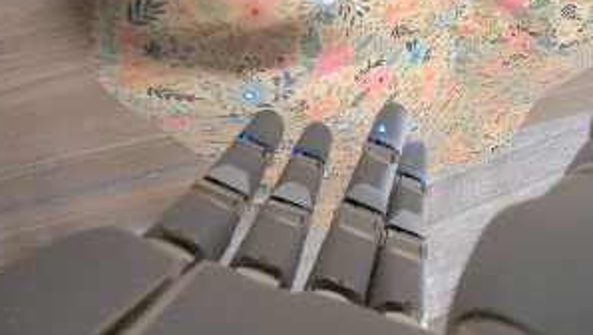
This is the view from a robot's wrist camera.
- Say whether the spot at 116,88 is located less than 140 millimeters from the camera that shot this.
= No.
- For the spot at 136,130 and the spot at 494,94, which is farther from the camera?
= spot at 494,94
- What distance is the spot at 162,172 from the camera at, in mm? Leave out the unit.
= 465
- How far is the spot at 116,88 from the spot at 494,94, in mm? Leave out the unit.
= 380
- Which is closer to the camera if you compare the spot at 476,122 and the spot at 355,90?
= spot at 355,90
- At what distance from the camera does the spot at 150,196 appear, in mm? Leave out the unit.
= 541
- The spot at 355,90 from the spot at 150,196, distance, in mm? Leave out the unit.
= 344
